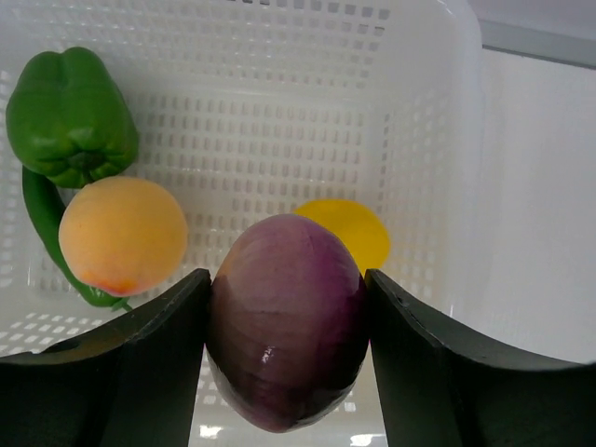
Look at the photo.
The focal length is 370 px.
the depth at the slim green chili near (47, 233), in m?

0.266

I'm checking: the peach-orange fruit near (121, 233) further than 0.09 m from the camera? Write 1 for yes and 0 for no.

1

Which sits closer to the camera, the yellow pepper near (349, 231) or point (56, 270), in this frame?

yellow pepper near (349, 231)

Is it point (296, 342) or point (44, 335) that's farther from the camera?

point (44, 335)

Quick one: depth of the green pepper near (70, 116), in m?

0.229

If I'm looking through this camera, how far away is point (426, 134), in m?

0.232

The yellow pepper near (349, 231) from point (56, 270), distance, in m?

0.240

